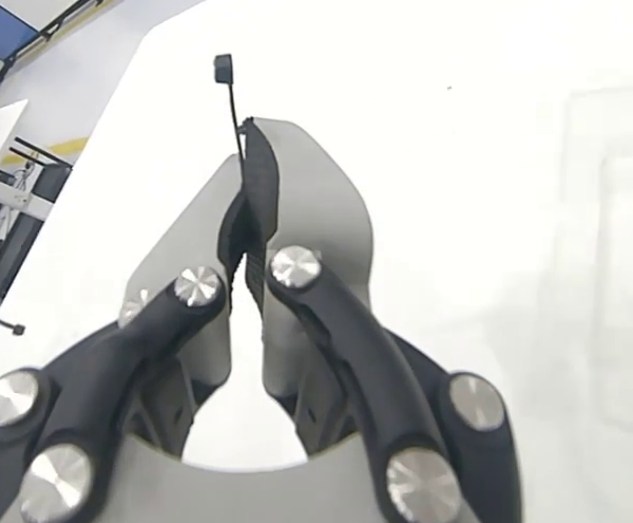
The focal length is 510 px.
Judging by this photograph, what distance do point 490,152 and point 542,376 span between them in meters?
0.109

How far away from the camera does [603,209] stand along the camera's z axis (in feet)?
0.706

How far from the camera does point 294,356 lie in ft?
0.300

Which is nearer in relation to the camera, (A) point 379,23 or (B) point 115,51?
(A) point 379,23

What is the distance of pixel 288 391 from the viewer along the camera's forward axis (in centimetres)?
9.8

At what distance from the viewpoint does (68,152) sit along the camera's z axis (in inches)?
99.47

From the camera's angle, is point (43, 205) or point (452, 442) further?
point (43, 205)

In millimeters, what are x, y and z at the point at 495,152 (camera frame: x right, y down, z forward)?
(92, -59, 252)

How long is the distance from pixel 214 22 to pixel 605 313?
0.500m

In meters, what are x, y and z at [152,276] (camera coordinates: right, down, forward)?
(-0.029, 0.002, 0.083)

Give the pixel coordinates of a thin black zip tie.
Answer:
[224,70]

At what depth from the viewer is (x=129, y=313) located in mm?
75

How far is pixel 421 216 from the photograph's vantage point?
10.55 inches

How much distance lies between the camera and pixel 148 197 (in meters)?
0.466

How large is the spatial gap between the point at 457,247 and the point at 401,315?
44 millimetres

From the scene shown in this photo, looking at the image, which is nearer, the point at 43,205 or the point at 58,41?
the point at 43,205

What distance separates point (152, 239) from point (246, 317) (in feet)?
0.529

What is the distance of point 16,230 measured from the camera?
238.2 cm
